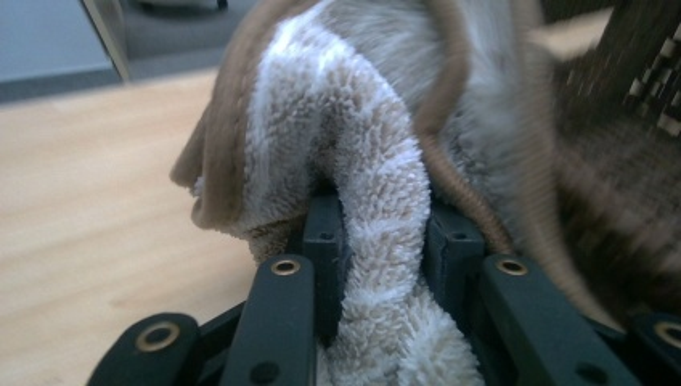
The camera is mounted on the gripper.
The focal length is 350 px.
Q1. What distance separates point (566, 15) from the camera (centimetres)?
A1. 19.7 centimeters

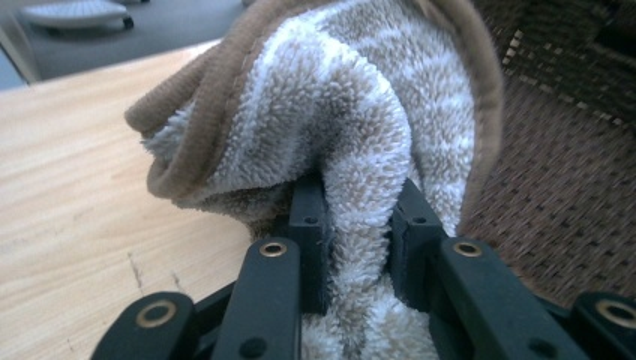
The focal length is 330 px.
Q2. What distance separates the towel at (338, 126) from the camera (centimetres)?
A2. 8.6 centimeters

